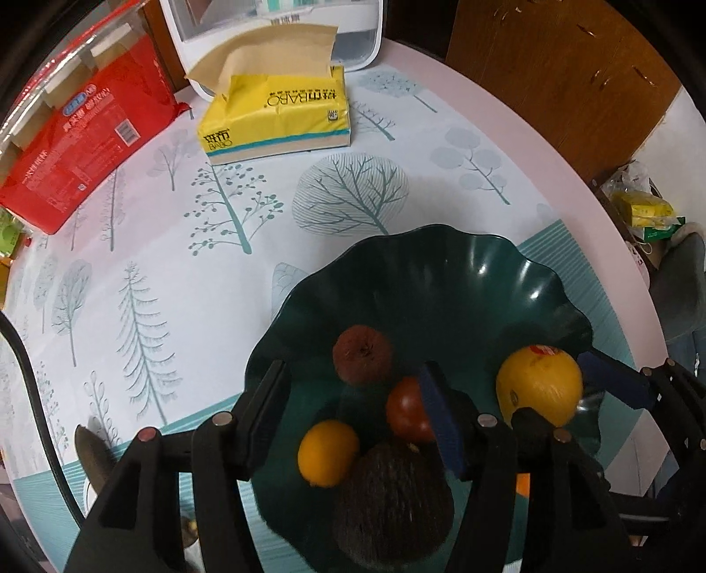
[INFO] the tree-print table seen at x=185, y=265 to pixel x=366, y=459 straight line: 7.3 inches
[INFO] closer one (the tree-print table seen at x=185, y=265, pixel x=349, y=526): pixel x=349, y=526
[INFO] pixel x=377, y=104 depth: 9.7 inches
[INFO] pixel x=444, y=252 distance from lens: 6.4 inches
